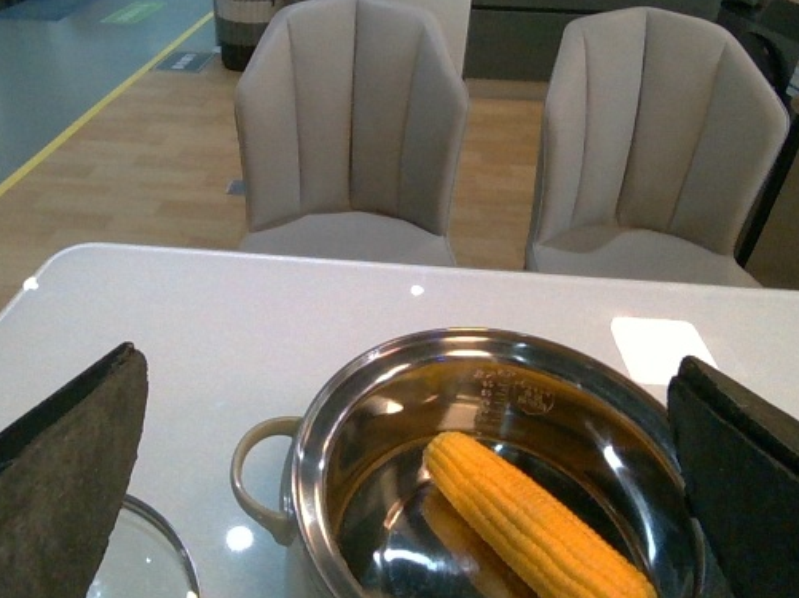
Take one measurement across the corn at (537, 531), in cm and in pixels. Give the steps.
True size ≈ 5.1 cm
Edge pixels: (507, 566), (562, 503)
Size in pixels = sqrt((562 - 507)^2 + (566 - 503)^2) = 84 px
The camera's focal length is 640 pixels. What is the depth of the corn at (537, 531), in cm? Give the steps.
Depth = focal length * true size / size in pixels = 640 * 5.1 / 84 = 38.9 cm
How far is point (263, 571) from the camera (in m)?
0.45
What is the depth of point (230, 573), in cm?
44.7
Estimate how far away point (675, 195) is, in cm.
136.2
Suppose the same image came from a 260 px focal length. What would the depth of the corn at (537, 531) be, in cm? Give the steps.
Depth = focal length * true size / size in pixels = 260 * 5.1 / 84 = 15.8 cm
